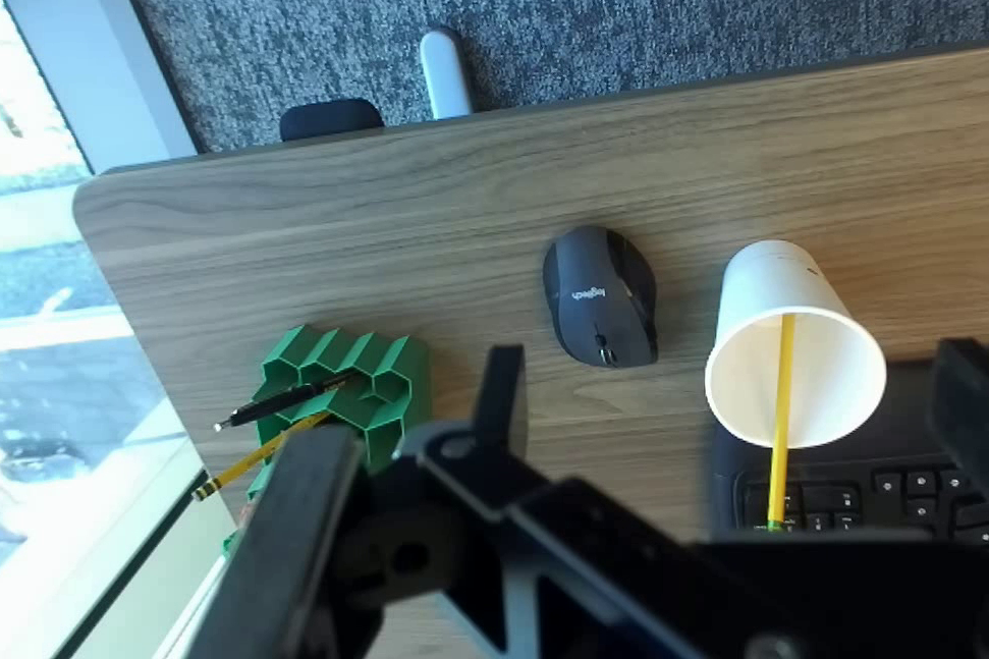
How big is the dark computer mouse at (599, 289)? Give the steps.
Actual span ≈ 8.9 cm
Opposite edges: (598, 227), (601, 365)
Apparent span = sqrt((601 - 598)^2 + (365 - 227)^2) = 138 px
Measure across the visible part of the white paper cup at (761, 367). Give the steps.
Actual span ≈ 8.6 cm
Opposite edges: (710, 407), (842, 305)
Apparent span = sqrt((842 - 710)^2 + (407 - 305)^2) = 167 px
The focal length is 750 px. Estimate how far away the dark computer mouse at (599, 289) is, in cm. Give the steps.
Depth = focal length * actual span / apparent span = 750 * 8.9 / 138 = 48.4 cm
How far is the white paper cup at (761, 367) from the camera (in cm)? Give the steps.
Depth = focal length * actual span / apparent span = 750 * 8.6 / 167 = 38.6 cm
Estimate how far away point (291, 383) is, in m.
0.516
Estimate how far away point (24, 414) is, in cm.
171.4
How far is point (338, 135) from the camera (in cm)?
48.1
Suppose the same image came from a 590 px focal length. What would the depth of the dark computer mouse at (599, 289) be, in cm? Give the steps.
Depth = focal length * actual span / apparent span = 590 * 8.9 / 138 = 38.1 cm
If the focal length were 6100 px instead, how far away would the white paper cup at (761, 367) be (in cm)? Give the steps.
Depth = focal length * actual span / apparent span = 6100 * 8.6 / 167 = 314.1 cm
